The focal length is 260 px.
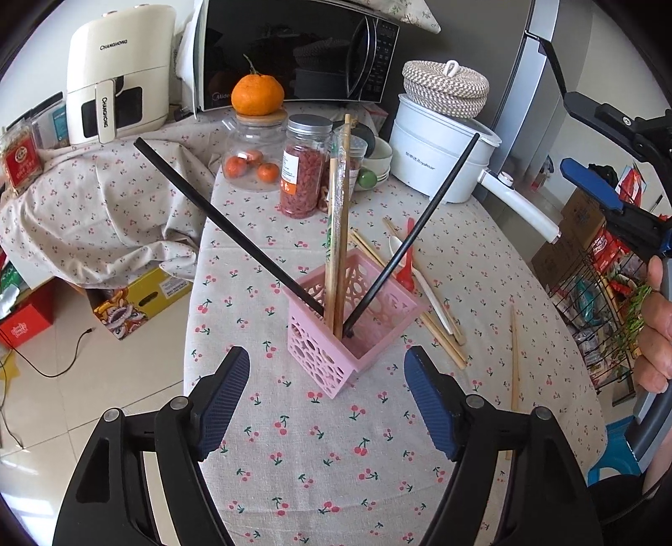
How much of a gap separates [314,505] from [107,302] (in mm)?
553

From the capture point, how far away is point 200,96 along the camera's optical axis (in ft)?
1.070

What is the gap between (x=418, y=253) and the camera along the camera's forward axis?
1.252ft

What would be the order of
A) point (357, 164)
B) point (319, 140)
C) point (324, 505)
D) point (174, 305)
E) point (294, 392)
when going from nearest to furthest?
1. point (324, 505)
2. point (294, 392)
3. point (319, 140)
4. point (357, 164)
5. point (174, 305)

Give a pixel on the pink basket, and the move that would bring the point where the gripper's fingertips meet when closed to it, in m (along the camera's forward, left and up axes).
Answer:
(332,357), offset (0.040, -0.003, -0.016)

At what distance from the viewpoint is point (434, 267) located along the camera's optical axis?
0.368 meters

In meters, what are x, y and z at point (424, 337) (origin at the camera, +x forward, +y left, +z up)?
(0.288, -0.115, -0.065)

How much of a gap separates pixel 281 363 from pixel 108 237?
17.67 inches

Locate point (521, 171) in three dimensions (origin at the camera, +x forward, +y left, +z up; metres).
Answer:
(0.694, -0.721, 0.417)

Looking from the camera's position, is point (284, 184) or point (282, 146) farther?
point (282, 146)

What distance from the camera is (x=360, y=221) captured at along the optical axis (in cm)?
40.3

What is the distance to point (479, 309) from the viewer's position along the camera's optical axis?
0.330m

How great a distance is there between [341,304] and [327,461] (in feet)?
0.464

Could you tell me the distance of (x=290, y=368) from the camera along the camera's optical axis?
0.242 metres

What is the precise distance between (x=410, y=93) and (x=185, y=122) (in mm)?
441

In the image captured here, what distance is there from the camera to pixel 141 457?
56 mm

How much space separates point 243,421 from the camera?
19.9 centimetres

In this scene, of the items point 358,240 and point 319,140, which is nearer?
point 319,140
